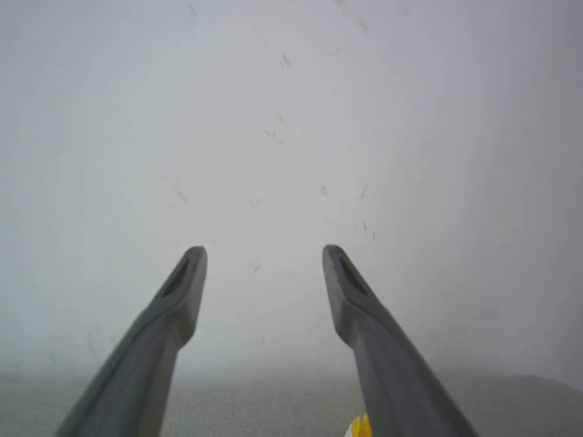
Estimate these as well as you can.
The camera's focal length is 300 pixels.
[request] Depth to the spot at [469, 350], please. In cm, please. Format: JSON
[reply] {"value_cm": 56.0}
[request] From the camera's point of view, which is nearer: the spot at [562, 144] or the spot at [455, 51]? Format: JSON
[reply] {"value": "spot at [455, 51]"}
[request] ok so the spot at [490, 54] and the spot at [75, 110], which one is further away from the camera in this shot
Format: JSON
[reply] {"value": "spot at [490, 54]"}
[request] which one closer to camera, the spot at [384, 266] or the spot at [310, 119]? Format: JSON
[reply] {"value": "spot at [310, 119]"}
